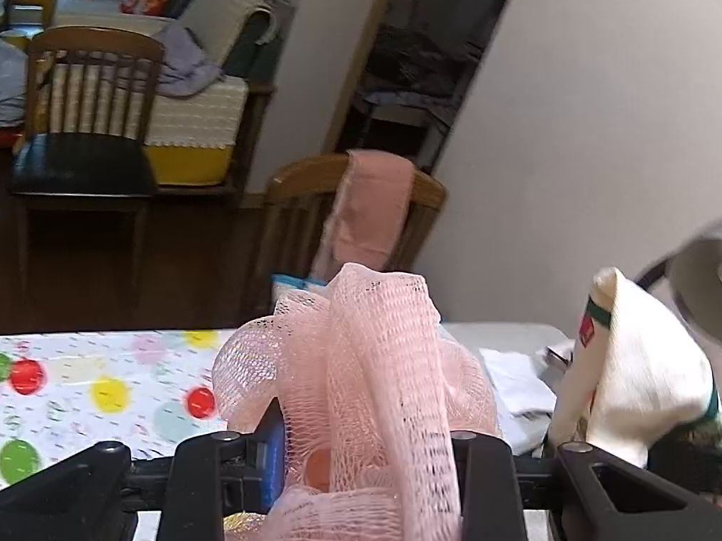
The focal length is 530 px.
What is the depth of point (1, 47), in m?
1.77
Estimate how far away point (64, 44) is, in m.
1.33
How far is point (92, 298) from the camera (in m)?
1.53
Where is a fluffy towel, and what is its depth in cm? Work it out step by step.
Position in the image: (373, 193)
Edge pixels: (332, 209), (400, 232)
Size in the image = √((400 − 332)² + (232 − 209)²) = 72 px
Real size ≈ 16.3 cm
Depth = focal length × real size / size in the image = 530 × 16.3 / 72 = 120.0 cm
